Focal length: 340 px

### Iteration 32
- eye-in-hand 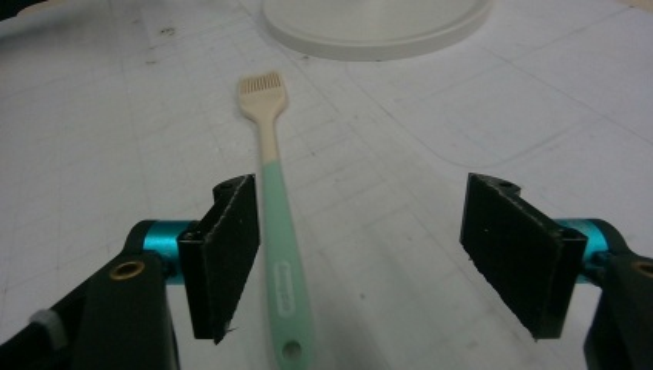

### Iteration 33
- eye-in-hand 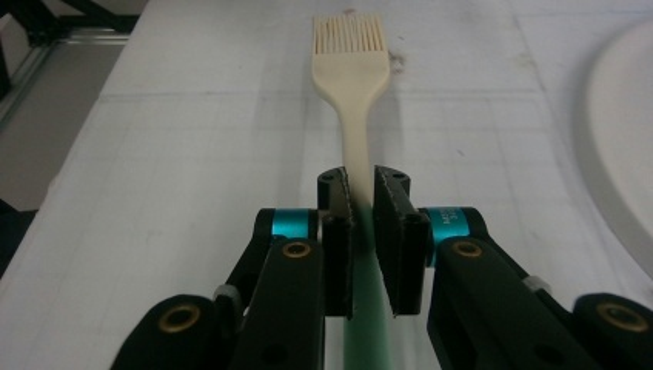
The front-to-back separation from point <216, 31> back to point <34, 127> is 881mm.
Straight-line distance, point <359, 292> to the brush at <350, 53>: 99mm.
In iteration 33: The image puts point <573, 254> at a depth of 131mm.
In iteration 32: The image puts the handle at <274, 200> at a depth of 171mm.
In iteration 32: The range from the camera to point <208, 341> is 133mm.
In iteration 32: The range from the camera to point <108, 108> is 251mm.
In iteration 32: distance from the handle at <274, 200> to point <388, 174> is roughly 62mm
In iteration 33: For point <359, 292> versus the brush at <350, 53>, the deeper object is the brush at <350, 53>.
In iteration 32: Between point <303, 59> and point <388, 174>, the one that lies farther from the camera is point <303, 59>.
